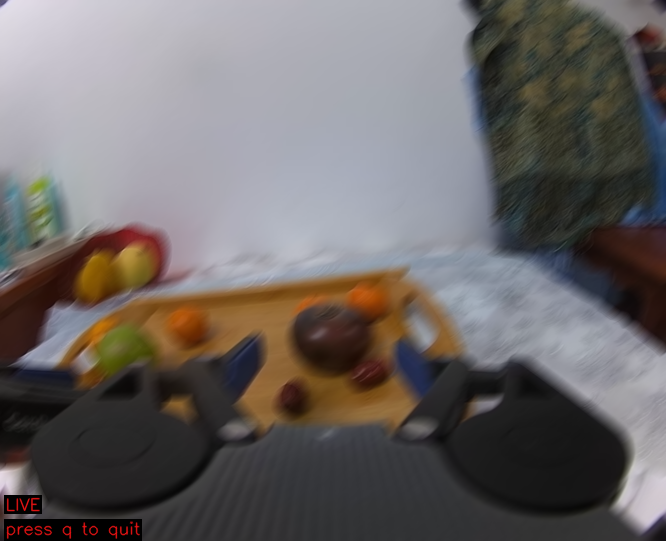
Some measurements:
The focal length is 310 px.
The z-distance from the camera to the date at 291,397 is 19.2cm.
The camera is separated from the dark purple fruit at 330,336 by 22.0cm.
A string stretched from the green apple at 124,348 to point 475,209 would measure 71.3cm.
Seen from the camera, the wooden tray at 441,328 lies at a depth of 22.5cm.
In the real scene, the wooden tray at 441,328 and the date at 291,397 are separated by 12.2cm, point to point.
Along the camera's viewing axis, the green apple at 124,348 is 20.2cm out.
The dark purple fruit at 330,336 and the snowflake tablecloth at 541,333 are 21.3cm apart.
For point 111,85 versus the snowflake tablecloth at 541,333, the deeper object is point 111,85.
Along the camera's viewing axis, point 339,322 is 22.6cm out.
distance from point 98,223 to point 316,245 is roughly 59.3cm
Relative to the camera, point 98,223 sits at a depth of 65.4cm.
